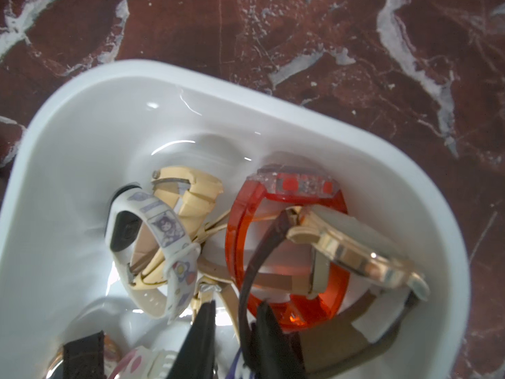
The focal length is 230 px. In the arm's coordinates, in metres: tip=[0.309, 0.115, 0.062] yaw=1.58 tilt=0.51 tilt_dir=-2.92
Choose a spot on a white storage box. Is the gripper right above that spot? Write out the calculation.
White storage box: pixel (27, 193)
Going straight down, the gripper lands at: (234, 314)
Offset right in the image ≈ -0.086 m
Offset up in the image ≈ 0.046 m
Image right, in the arm's axes = (cos(yaw), sin(yaw)) = (cos(1.58), sin(1.58)) = (-0.009, 1.000)
Image up, in the arm's axes = (-sin(yaw), cos(yaw)) = (-1.000, -0.009)
Move = offset right · image right + offset up · image up = -0.086 · (-0.009, 1.000) + 0.046 · (-1.000, -0.009) = (-0.045, -0.086) m
Goal = tip + move = (0.309, 0.115) + (-0.045, -0.086) = (0.264, 0.029) m
Length of the move = √((-0.045)² + (-0.086)²) = 0.097 m
Lined up (within 0.02 m)? 0.097 ≥ 0.02, so no
